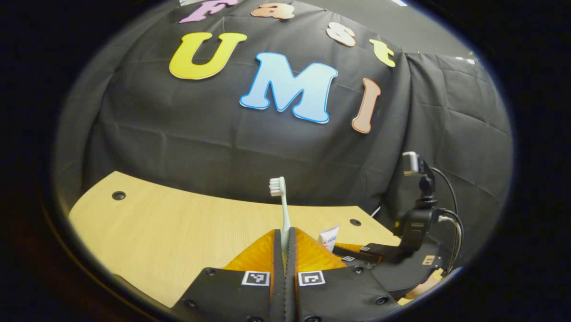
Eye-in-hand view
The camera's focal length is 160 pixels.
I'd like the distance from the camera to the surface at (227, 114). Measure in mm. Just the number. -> 588
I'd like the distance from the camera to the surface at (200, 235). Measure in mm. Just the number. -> 310
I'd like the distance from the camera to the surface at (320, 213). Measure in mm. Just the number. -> 607
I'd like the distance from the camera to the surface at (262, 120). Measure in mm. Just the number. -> 628
